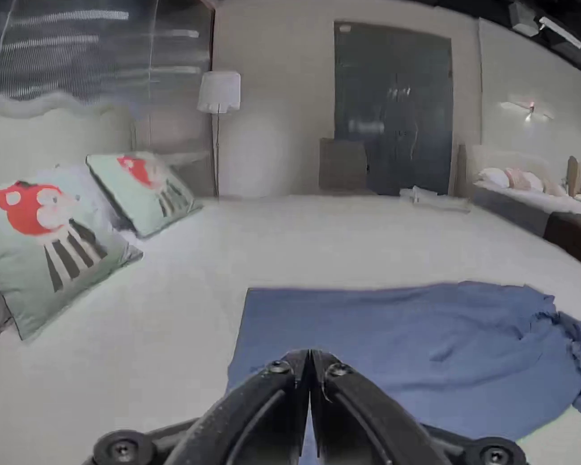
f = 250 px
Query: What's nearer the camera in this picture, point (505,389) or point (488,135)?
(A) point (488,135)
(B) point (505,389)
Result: B
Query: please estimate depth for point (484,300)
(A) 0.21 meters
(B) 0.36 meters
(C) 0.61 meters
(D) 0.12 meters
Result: B
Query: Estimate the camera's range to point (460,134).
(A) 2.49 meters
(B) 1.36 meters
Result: A
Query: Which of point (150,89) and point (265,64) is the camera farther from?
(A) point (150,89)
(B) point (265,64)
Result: B
